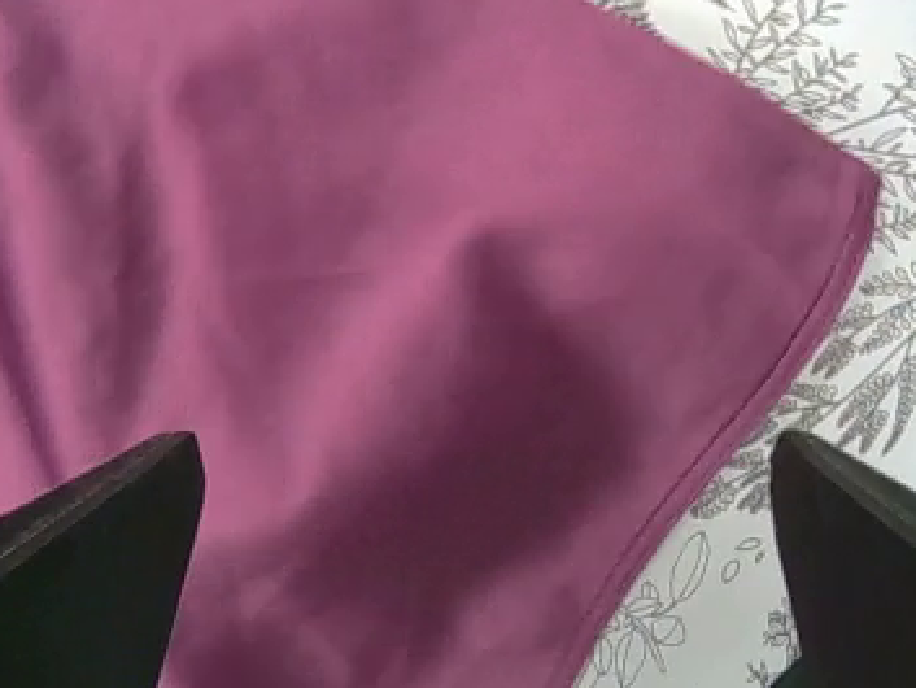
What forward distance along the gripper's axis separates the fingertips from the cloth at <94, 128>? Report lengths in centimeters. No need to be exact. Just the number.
13
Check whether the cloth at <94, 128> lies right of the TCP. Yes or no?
No
